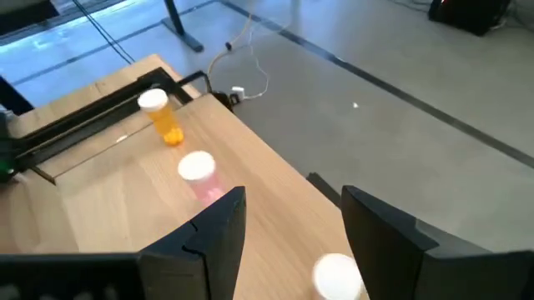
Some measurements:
The approach-axis offset between the TCP and the orange bottle is 0.156 meters.
The side-to-side move that centers the gripper on the cap at pixel (197, 162) is 0.067 meters to the left.
You point straight at the orange bottle after moving 0.123 meters to the left and 0.010 meters up.
In the gripper's forward direction, the gap from the tips to the cap at pixel (197, 162) measures 0.091 meters.
